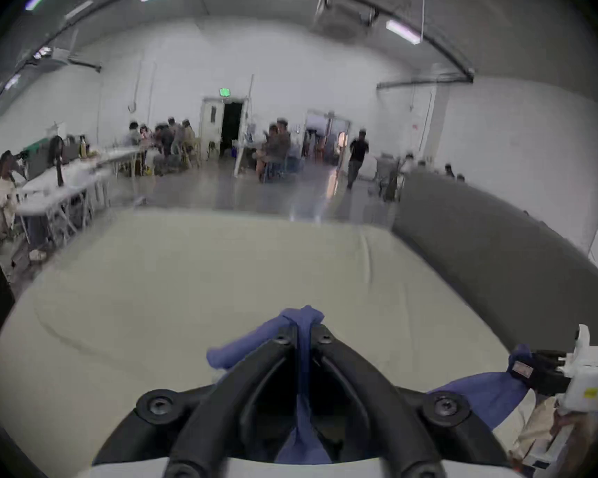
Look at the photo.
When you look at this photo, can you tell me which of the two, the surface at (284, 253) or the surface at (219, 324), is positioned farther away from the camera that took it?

the surface at (284, 253)

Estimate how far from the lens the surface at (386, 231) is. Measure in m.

1.357 metres

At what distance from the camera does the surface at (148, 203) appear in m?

2.204 metres

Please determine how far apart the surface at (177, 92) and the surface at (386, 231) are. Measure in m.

7.212 metres

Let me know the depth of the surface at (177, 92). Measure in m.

4.432 metres

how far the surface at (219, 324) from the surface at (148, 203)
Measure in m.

2.632 metres

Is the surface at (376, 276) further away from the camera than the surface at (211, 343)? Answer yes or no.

yes

